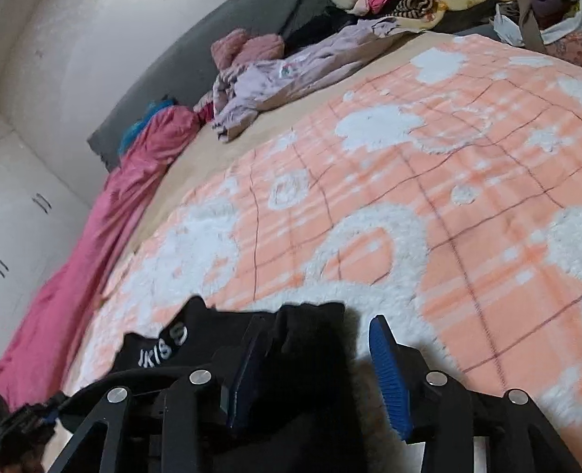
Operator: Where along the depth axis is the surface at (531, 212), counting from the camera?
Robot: 0.123 metres
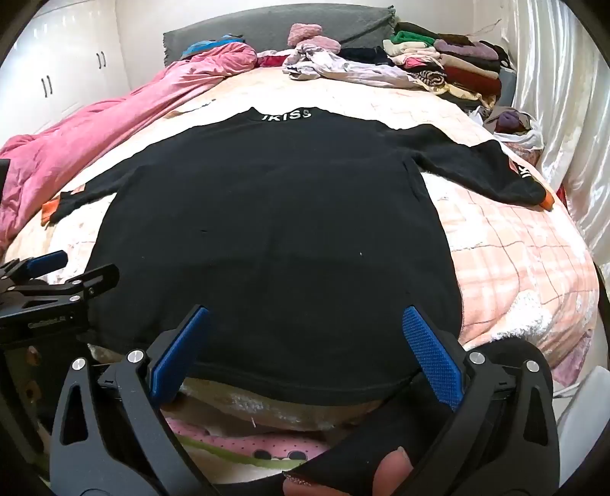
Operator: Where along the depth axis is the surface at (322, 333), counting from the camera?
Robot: 0.161 metres
